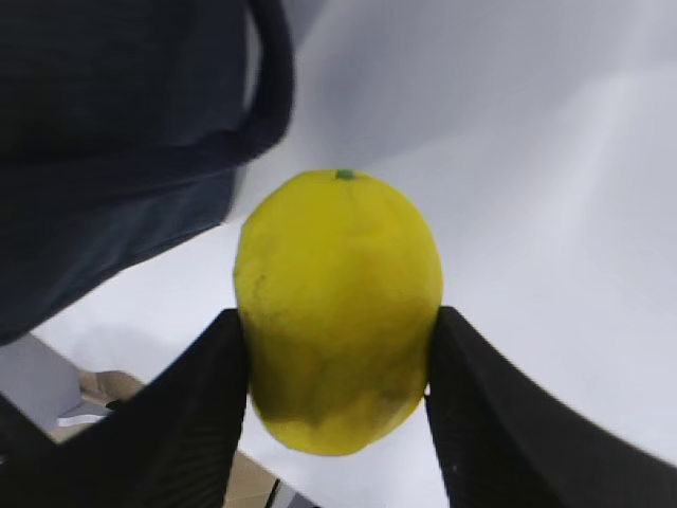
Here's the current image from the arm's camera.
- To grasp the lemon, what opening width is needed? Tell me briefly.
- 4.3 centimetres
- Measure longest side of the lemon. Tell me briefly.
- My estimate is 6.2 centimetres.
- Tell me how far into the scene the lemon sits, measured from the camera. Tell me briefly.
- Around 10.3 centimetres.
